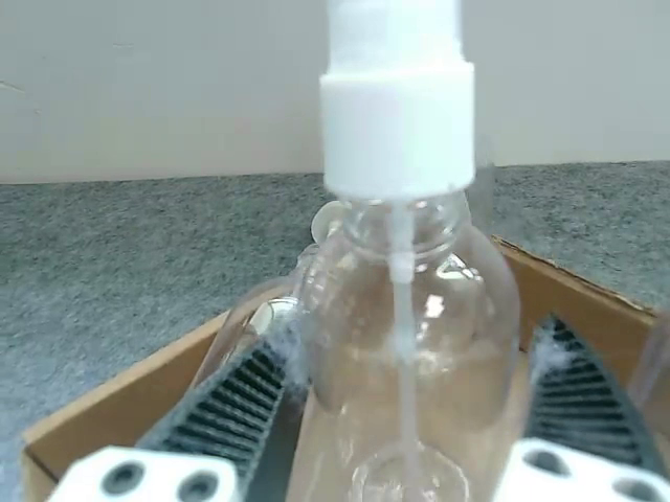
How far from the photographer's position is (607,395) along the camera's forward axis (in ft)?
0.27

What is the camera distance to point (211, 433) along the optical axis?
8.5cm

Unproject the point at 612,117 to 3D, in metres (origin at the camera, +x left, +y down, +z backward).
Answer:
(-0.151, -0.072, -0.258)

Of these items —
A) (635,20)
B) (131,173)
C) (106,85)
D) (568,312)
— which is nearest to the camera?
(568,312)

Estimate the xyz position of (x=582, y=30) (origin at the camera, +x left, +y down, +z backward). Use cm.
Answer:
(-12.3, -11.0, -23.6)

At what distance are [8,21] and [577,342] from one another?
36.2 centimetres

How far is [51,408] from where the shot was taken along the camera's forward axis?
19.1 centimetres

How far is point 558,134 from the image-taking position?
0.884 ft

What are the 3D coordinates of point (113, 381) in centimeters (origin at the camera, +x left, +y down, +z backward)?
(6.6, 3.9, -14.1)

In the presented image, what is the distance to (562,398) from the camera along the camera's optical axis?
0.08m

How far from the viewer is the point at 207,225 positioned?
28.1 centimetres

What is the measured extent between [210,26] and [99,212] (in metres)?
0.14

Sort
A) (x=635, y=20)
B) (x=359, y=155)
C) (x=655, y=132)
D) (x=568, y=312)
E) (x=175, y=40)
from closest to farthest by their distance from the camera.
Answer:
1. (x=359, y=155)
2. (x=568, y=312)
3. (x=635, y=20)
4. (x=655, y=132)
5. (x=175, y=40)

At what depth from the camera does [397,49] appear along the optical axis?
0.228 feet

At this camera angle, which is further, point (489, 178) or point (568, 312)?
point (489, 178)

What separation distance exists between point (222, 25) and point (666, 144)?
257 mm

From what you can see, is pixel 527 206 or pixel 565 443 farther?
pixel 527 206

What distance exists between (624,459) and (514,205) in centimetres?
19.7

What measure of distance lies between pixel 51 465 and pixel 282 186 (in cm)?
20.4

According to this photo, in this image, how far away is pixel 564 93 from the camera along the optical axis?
10.06 inches

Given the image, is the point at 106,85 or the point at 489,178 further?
the point at 106,85

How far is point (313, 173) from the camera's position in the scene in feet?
1.03

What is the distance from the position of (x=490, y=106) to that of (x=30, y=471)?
0.858ft
